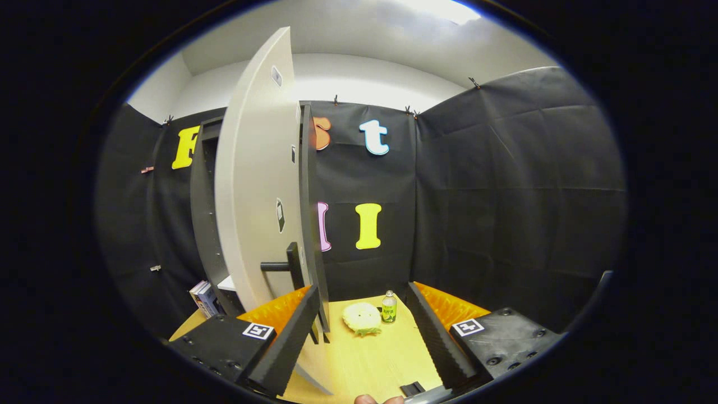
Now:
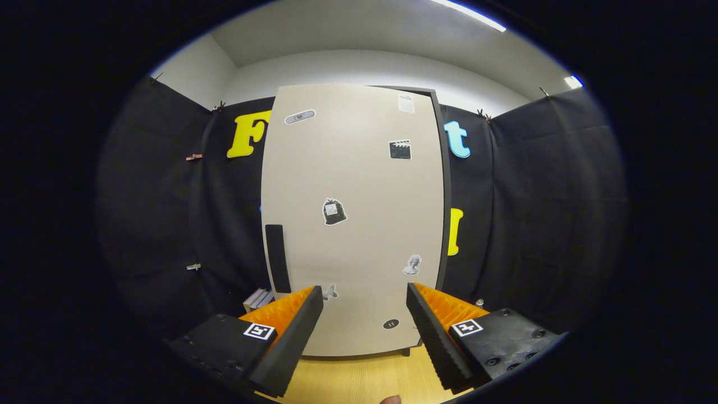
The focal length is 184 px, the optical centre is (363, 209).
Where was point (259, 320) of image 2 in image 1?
on the gripper
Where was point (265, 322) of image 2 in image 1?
on the gripper
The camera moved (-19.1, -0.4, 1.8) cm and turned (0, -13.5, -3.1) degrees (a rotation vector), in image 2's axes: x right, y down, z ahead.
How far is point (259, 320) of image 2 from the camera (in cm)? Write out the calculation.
Match in image 1: it moves with the camera, so can't triangulate
Depth by eye ≈ 7.5 cm
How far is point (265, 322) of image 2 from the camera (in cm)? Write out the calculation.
Match in image 1: it moves with the camera, so can't triangulate
Depth by eye ≈ 7.5 cm
